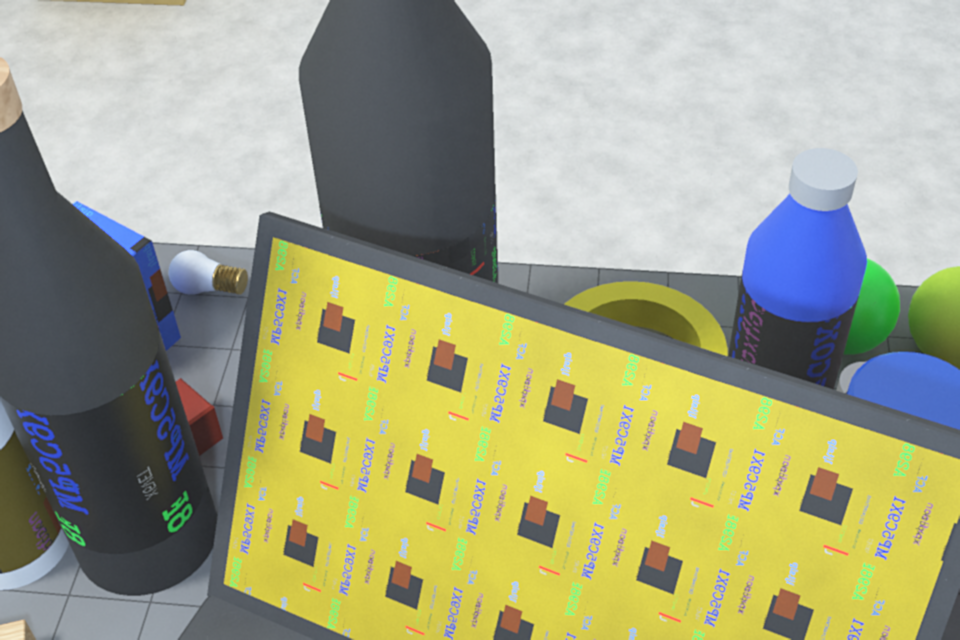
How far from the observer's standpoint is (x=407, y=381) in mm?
576

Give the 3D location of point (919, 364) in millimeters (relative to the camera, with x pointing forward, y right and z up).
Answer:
(560, 191, -19)

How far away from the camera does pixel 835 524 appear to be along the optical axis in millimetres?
515

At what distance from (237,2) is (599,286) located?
2.020m

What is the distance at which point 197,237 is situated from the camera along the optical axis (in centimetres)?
214.2

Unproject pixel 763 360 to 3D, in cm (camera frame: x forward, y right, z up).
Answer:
(66.7, 14.7, -2.1)

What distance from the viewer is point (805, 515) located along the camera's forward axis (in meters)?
0.519

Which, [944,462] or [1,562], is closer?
[944,462]

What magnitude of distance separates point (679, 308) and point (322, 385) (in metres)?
0.256

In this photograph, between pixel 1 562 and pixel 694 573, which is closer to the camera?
pixel 694 573

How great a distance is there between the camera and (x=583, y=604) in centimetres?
56.9

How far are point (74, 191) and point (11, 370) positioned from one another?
1783 millimetres

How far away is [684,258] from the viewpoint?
2.074m

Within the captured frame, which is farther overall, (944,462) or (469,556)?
(469,556)

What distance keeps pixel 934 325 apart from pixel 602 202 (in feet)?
4.790

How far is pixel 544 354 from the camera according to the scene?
0.547 metres

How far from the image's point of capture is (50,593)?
67.0cm
